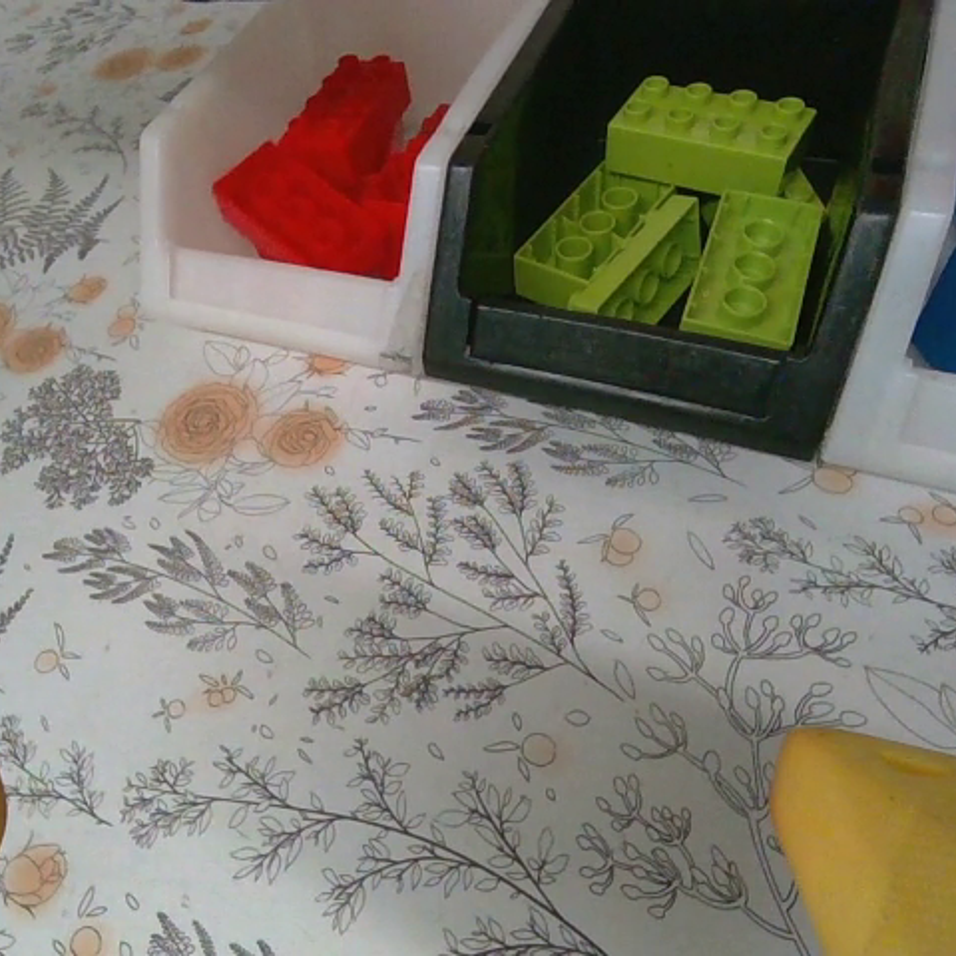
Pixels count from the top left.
camera image wise should i go up or down to be aiming at the white container at <206, 279>
(a) up
(b) down
a
How deep is the black container at <843, 54> relative to the fingertips, in the gripper's pointing direction?
(a) 47.9 cm
(b) 24.0 cm
b
The lime green brick at <694, 138> - right of the hand or not?
(a) No
(b) Yes
b
Quick one: lateral offset from the jaws to the black container at <843, 54>?
(a) right 16.6 cm
(b) left 16.6 cm
a
Forward gap along the gripper's pointing direction between gripper tips and the white container at <206, 279>?
(a) 12.7 cm
(b) 7.2 cm
(c) 22.5 cm
(d) 4.1 cm
c
Robot self-check: advance 30 cm in gripper direction; still short of the lime green brick at <694, 138>?
(a) Yes
(b) No
b
